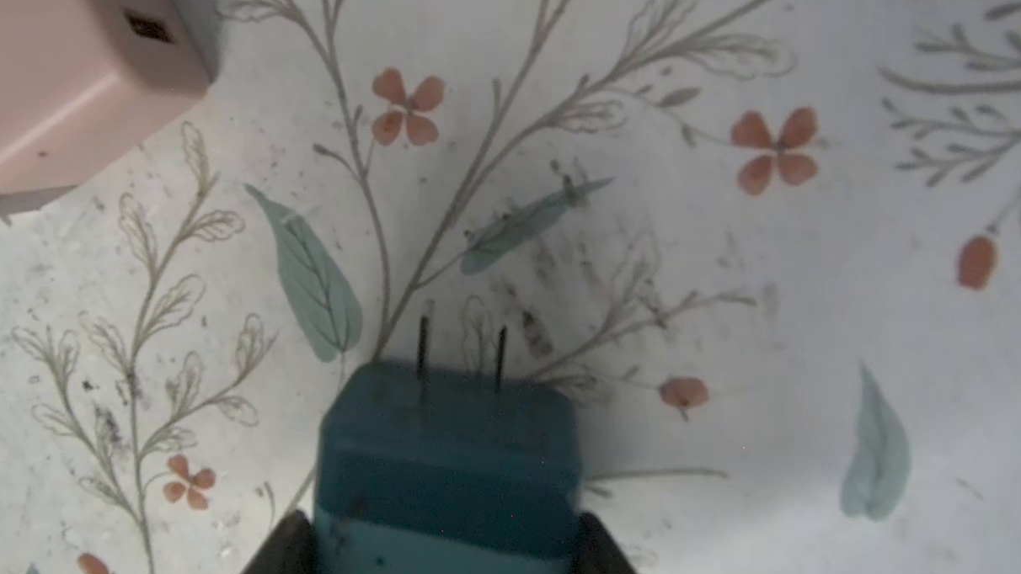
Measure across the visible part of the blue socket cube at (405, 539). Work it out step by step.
Actual span ≈ 3.8 cm
Edges: (315, 527), (570, 562)
Apparent span = √((570 − 315)² + (562 − 527)²) = 257 px
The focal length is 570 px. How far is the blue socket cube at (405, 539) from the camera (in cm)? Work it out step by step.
Depth = focal length × actual span / apparent span = 570 × 3.8 / 257 = 8.4 cm
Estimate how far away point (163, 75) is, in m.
0.09
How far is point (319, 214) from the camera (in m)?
0.11
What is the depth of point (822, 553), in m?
0.10
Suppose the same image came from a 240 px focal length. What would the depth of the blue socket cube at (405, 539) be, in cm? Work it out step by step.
Depth = focal length × actual span / apparent span = 240 × 3.8 / 257 = 3.5 cm
